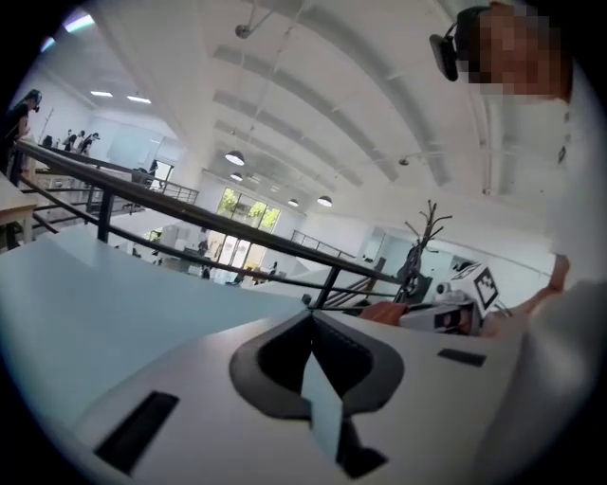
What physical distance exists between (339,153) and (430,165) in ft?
8.474

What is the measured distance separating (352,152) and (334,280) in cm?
410.9

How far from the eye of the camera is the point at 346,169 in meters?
4.464

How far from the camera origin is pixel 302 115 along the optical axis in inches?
115.44

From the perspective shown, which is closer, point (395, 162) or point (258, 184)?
point (395, 162)

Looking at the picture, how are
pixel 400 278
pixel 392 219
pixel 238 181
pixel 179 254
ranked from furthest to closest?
pixel 238 181 > pixel 392 219 > pixel 400 278 > pixel 179 254

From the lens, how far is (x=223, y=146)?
5.081m

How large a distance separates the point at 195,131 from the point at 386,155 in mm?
5451

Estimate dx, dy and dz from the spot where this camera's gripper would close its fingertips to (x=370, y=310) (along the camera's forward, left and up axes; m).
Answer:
(0.091, -0.094, -0.056)

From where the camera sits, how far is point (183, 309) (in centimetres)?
33.4

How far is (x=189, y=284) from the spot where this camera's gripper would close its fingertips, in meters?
0.578

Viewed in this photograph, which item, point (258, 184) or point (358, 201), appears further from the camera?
point (258, 184)

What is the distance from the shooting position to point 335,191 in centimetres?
627.2

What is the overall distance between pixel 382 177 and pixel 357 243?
2407mm

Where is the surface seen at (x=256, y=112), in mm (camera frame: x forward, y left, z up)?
(3073, 1374, 3614)

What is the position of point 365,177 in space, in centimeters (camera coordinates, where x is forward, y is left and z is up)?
(458.4, -210.6, 224.3)

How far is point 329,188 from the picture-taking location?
20.243ft

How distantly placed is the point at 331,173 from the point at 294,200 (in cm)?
259.3

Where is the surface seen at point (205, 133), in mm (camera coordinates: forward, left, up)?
(3502, 3348, 3616)

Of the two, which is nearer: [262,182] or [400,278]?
[400,278]

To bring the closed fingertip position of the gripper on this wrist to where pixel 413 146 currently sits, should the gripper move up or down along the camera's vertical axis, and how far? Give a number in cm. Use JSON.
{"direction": "up", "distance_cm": 210.1}

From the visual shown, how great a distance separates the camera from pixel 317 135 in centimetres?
356.6

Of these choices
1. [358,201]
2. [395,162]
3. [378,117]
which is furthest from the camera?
[358,201]

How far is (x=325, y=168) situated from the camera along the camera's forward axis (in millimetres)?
4893

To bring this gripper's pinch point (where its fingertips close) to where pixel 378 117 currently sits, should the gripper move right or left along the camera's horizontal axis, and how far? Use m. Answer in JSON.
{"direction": "right", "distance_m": 1.463}

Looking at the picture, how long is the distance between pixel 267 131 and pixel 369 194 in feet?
13.348

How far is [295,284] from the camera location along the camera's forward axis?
88.5 cm
